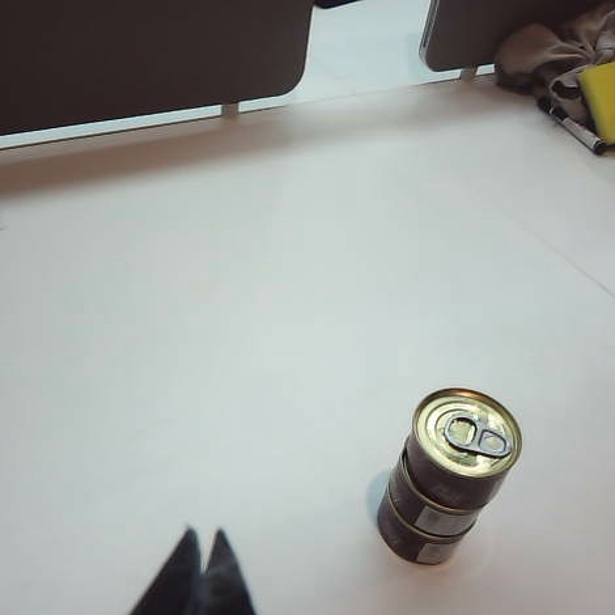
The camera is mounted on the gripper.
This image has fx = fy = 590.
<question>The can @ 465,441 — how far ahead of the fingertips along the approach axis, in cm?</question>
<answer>Something like 17.3 centimetres.</answer>
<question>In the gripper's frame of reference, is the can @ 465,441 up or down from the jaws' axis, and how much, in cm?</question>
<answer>It's 12.6 centimetres down.</answer>
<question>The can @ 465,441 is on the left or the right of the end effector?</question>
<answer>Right for the can @ 465,441.</answer>
